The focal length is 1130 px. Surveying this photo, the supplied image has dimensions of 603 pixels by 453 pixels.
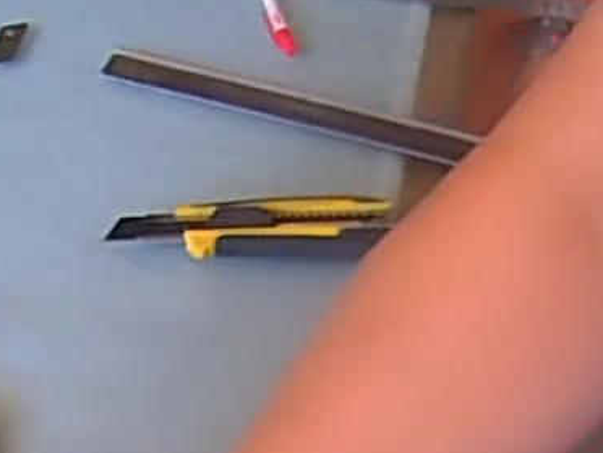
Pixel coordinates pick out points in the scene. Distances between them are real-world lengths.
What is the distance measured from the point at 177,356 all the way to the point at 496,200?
0.824 feet

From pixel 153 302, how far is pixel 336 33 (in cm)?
25.8

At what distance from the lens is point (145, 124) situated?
67.2 centimetres

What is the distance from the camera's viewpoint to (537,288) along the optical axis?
1.113ft

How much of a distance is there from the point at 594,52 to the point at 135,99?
39.6cm

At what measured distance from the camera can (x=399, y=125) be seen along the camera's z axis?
68.0 cm

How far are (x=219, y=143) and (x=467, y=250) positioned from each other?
34.5 centimetres

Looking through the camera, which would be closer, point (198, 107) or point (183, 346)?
point (183, 346)

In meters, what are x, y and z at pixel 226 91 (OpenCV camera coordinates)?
(-0.047, -0.084, 0.699)

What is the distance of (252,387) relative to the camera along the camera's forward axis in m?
0.543

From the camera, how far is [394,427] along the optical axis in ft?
1.102

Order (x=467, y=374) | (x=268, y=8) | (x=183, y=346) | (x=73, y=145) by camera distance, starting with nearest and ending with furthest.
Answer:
(x=467, y=374), (x=183, y=346), (x=73, y=145), (x=268, y=8)

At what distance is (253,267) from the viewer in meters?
0.580

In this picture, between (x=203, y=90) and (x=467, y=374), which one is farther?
(x=203, y=90)

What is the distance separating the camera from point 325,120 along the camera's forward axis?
0.684 meters

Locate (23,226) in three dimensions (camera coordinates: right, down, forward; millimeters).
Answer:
(-150, 0, 599)

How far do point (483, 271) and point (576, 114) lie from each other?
5.4cm

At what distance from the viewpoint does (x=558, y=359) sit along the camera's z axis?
33.9 centimetres

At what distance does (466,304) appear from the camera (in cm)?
34.0

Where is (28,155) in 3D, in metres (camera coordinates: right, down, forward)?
(-0.157, -0.041, 0.636)

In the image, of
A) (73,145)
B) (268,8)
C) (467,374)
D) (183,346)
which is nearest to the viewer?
(467,374)

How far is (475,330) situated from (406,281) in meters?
0.025
